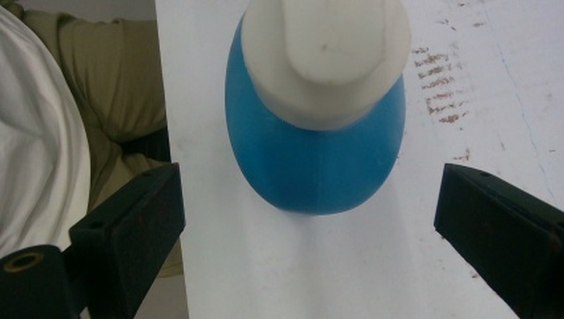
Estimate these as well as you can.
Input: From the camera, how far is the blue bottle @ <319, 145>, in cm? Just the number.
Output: 6.8
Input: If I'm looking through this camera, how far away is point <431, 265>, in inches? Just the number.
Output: 8.8
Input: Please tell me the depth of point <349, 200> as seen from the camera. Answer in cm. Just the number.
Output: 7.9
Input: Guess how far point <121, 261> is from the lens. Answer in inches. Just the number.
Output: 2.4
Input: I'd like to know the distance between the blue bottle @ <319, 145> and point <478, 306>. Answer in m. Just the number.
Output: 0.234
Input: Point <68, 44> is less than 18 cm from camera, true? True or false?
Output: false
